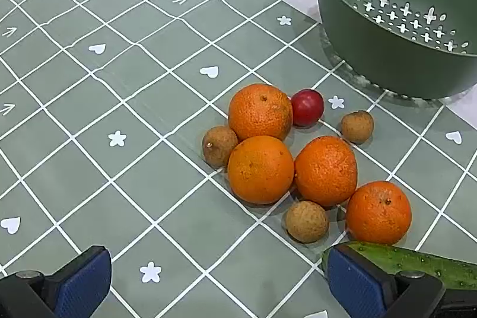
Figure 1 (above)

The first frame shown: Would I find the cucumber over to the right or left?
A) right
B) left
A
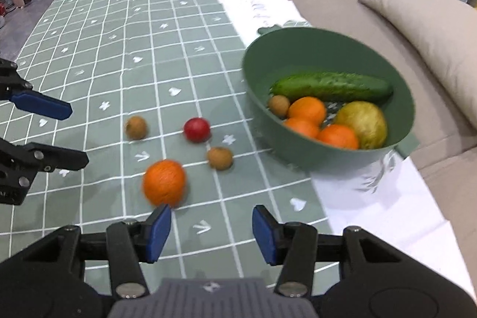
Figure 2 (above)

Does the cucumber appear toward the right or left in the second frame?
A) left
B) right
B
